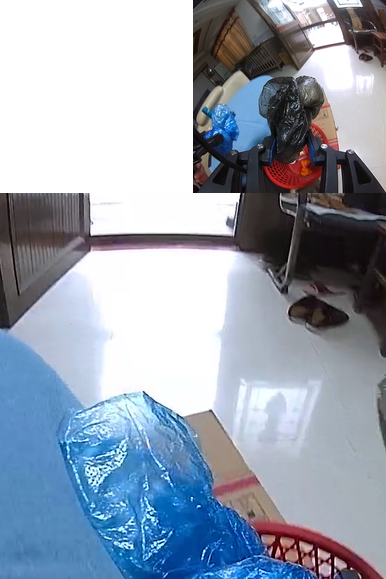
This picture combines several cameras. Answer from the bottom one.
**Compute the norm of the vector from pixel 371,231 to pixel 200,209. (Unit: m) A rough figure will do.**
1.2

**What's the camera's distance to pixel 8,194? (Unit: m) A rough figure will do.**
1.5

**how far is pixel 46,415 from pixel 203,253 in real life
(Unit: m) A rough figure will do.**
2.2

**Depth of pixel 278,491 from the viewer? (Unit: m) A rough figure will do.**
1.1

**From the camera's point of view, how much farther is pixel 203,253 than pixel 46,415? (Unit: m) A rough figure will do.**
2.1

